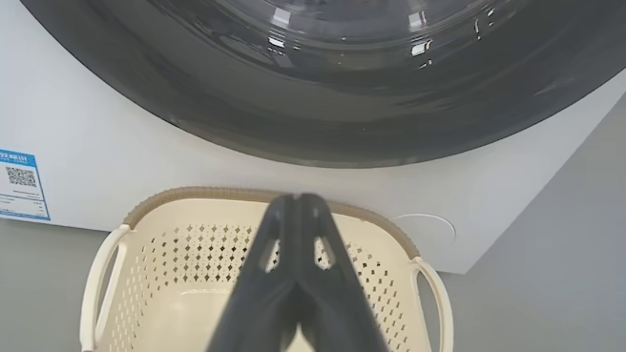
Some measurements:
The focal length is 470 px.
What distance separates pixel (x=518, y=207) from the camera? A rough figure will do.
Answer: I'd estimate 494 mm.
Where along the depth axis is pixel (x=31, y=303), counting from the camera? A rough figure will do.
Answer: It's roughly 449 mm from the lens.
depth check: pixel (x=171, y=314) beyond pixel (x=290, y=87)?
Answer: Yes.
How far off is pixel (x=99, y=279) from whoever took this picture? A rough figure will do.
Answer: It's 342 mm away.
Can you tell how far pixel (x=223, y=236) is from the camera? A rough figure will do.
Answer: The camera is 469 mm from pixel (x=223, y=236).
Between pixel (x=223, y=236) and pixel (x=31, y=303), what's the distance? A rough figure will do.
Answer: About 192 mm, straight-line.
